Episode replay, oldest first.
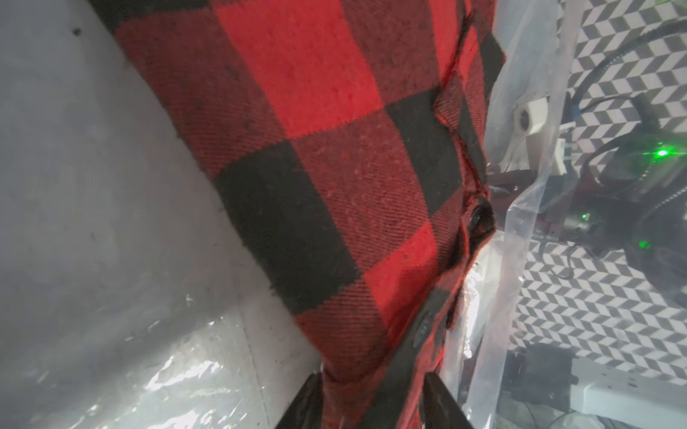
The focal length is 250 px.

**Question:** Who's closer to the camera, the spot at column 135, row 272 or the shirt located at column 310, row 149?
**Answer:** The shirt located at column 310, row 149.

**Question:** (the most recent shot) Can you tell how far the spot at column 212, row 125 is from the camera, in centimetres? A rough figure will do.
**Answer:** Its depth is about 6 centimetres.

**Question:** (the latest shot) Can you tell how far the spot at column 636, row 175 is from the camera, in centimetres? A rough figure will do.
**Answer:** It's 28 centimetres away.

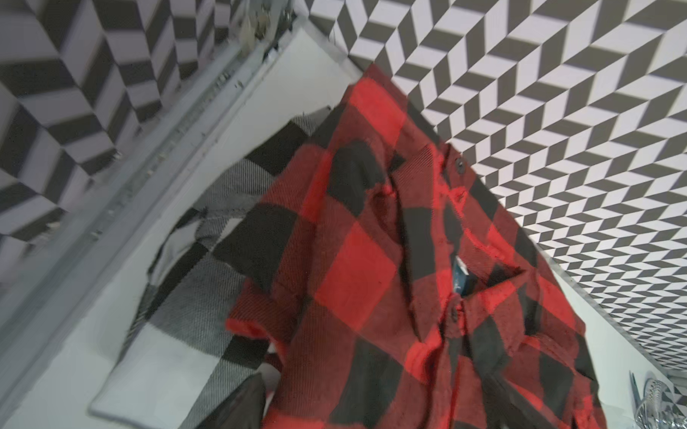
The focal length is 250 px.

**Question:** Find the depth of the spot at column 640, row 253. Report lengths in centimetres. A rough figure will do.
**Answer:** The spot at column 640, row 253 sits about 35 centimetres away.

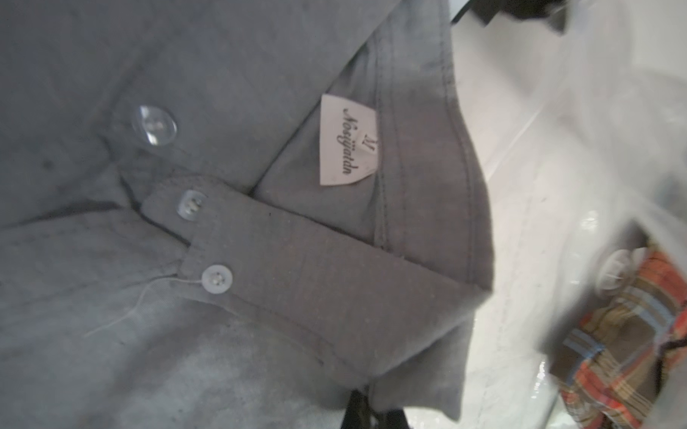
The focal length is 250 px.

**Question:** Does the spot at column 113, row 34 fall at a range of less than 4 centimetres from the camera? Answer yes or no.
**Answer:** No

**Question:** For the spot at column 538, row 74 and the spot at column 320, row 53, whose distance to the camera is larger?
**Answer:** The more distant is the spot at column 538, row 74.

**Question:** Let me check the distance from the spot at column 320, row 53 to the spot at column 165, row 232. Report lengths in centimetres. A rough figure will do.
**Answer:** It's about 9 centimetres.

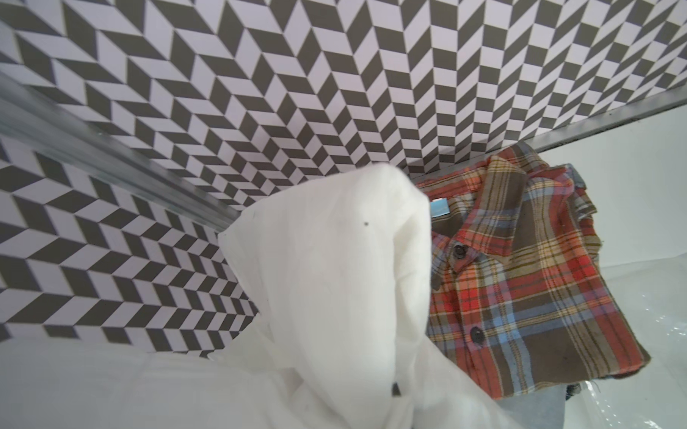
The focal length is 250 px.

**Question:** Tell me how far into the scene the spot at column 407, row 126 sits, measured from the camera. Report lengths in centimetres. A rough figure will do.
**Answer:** Roughly 32 centimetres from the viewpoint.

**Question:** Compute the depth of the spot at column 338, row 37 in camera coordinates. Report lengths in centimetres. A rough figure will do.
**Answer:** Close to 23 centimetres.

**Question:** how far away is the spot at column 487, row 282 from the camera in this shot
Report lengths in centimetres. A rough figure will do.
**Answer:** Looks like 23 centimetres.

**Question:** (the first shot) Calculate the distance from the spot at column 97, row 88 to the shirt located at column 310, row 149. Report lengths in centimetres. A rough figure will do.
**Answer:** That's roughly 6 centimetres.

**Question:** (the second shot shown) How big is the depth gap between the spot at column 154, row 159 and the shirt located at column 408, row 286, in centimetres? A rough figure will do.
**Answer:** The spot at column 154, row 159 is 6 centimetres farther back.

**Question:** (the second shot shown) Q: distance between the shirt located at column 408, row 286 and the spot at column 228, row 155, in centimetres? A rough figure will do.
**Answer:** Estimated: 18 centimetres.

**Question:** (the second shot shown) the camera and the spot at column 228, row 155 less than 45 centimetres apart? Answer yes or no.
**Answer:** Yes

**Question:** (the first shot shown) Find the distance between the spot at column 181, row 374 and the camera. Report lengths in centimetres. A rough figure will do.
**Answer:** 10 centimetres or so.

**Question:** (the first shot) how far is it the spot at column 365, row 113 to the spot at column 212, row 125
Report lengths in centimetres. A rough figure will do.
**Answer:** 4 centimetres

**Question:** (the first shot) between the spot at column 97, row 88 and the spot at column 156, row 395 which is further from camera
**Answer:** The spot at column 156, row 395 lies farther out.

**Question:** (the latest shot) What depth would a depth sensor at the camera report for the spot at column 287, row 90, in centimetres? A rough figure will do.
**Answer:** Somewhere near 26 centimetres.

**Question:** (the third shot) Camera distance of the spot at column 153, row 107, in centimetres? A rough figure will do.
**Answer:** I'd estimate 8 centimetres.

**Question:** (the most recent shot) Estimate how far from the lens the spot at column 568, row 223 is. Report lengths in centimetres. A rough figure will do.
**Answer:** Roughly 23 centimetres.

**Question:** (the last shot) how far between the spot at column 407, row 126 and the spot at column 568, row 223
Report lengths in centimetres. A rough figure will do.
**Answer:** Around 19 centimetres.

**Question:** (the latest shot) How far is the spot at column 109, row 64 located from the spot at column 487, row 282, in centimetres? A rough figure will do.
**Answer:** I get 37 centimetres.

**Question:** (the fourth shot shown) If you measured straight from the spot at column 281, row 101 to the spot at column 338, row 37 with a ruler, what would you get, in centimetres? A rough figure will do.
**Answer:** They're about 8 centimetres apart.

